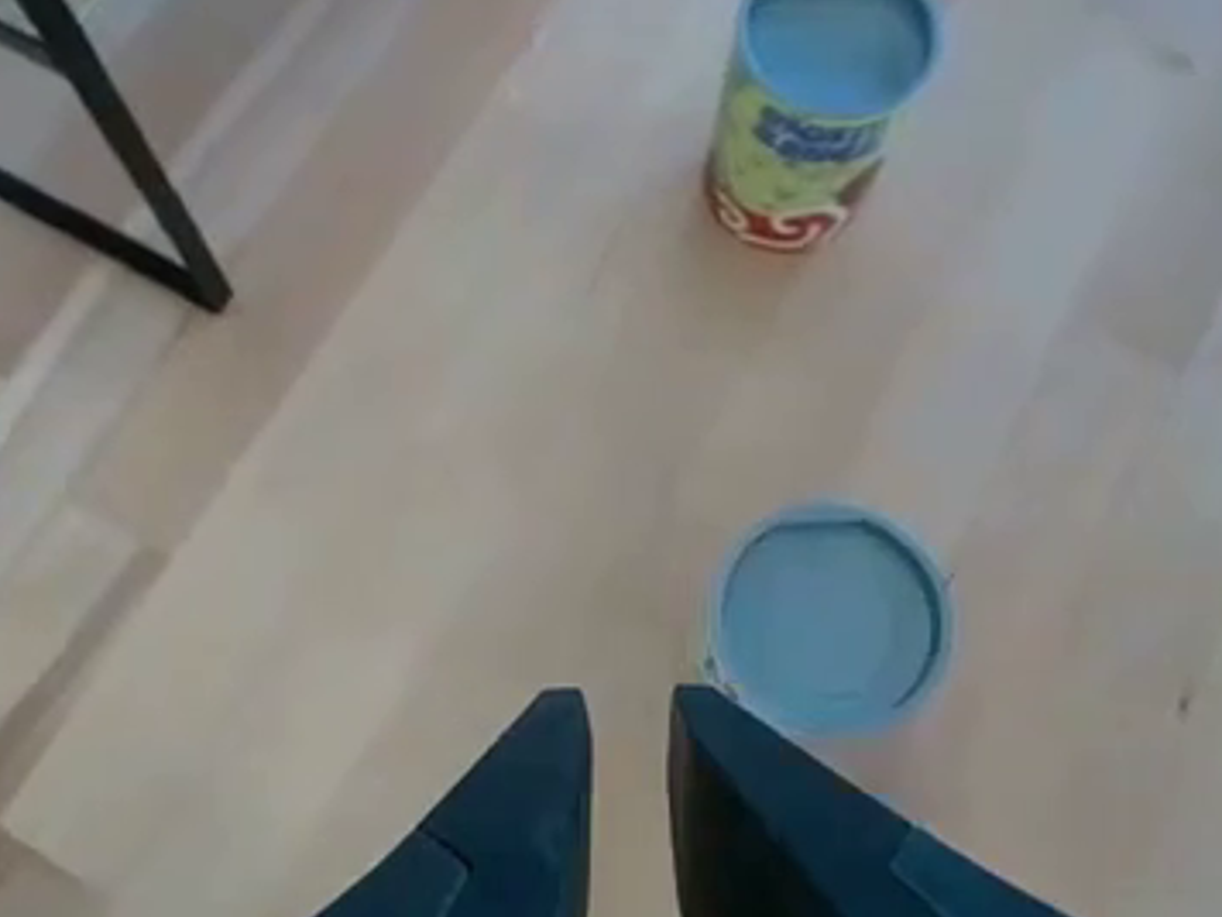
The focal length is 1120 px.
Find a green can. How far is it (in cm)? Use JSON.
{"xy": [835, 32], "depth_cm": 35.3}
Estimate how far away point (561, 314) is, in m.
0.417
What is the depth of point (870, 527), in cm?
29.9
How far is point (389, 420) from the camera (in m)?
0.407
